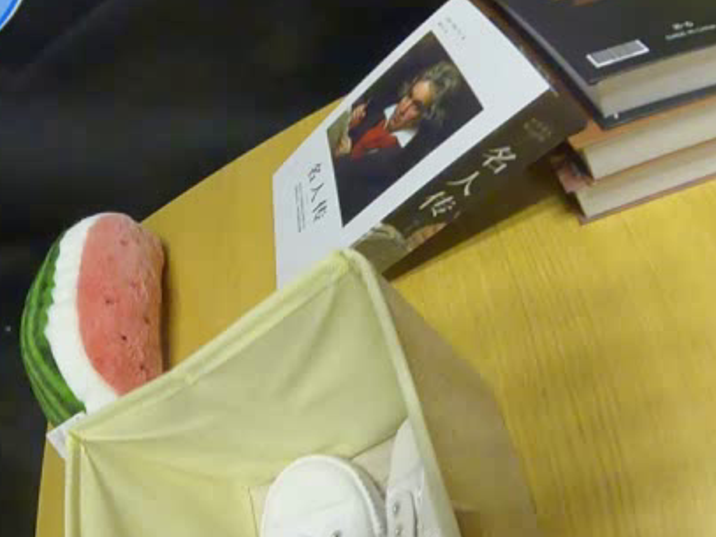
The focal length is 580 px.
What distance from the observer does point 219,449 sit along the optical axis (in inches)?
12.49

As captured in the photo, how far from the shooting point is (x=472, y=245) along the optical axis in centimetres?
42.3

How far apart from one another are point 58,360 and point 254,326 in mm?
311

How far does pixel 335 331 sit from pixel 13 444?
0.996m

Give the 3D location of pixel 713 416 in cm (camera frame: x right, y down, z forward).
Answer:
(20.3, 8.0, 27.1)

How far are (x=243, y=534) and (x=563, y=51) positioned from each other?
16.06 inches

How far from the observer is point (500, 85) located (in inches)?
13.05

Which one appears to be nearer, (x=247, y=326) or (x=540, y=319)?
(x=247, y=326)

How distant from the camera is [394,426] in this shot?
32.1cm

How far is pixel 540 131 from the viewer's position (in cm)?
31.9

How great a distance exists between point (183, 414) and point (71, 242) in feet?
1.105

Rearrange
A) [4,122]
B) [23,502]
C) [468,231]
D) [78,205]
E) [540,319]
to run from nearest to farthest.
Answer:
[540,319] → [468,231] → [4,122] → [78,205] → [23,502]

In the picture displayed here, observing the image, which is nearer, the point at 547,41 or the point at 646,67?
the point at 646,67

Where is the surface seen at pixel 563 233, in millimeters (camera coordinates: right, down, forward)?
(144, -33, 388)

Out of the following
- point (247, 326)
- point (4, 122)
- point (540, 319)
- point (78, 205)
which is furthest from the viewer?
point (78, 205)

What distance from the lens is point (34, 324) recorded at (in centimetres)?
48.5

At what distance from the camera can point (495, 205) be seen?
43.0 cm

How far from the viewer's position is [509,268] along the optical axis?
0.397 metres

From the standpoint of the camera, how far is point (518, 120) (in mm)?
313

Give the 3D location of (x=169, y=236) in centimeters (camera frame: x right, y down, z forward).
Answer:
(-22.8, -5.0, 68.5)

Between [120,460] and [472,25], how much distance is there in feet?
1.339

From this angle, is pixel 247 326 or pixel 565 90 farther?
pixel 565 90

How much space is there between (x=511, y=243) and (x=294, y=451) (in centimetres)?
22.2
